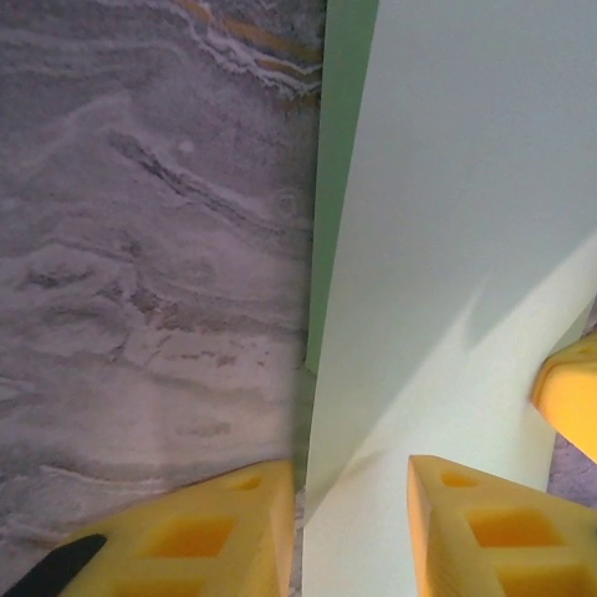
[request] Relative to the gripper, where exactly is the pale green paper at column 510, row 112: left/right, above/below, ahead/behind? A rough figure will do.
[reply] Approximately 3 centimetres right, 6 centimetres up and 3 centimetres forward.
